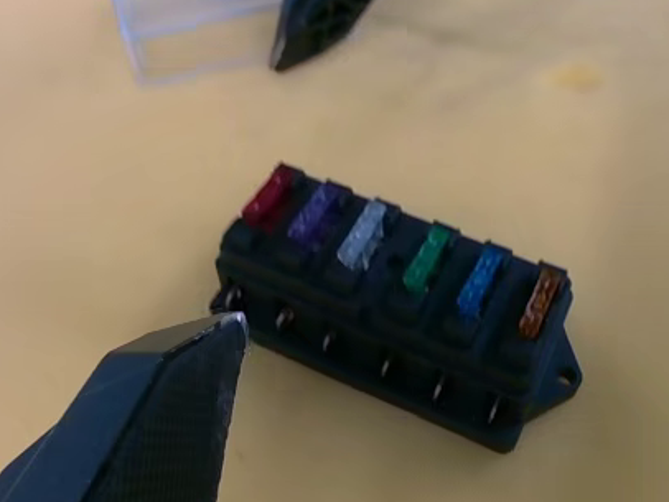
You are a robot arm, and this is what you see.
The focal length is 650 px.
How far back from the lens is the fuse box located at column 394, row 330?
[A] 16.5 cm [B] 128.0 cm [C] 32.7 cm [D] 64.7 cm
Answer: A
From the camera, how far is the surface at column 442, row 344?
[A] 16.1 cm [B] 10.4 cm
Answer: A
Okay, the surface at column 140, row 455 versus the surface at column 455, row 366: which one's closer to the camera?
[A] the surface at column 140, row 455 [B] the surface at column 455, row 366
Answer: A
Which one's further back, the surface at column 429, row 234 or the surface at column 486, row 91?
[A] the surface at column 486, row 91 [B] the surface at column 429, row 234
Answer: A
